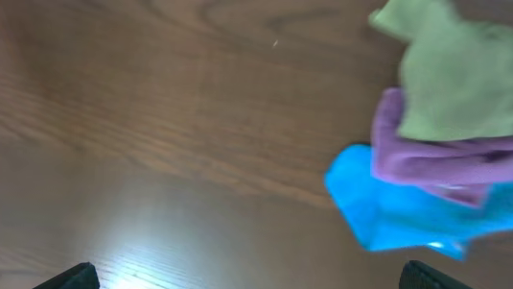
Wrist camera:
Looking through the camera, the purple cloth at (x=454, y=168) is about 37.1 centimeters away.
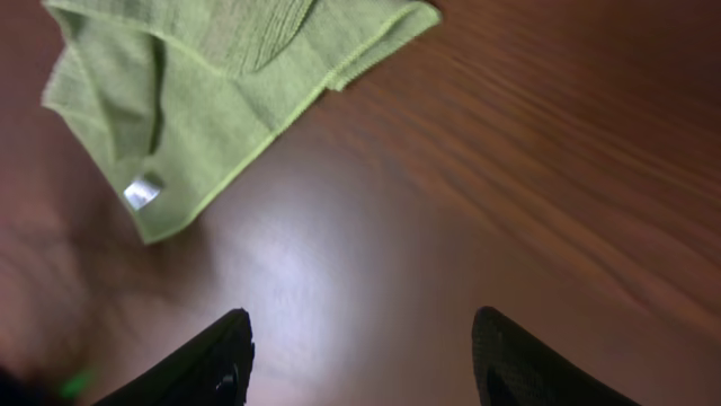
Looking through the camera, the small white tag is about 31.2 centimeters away.
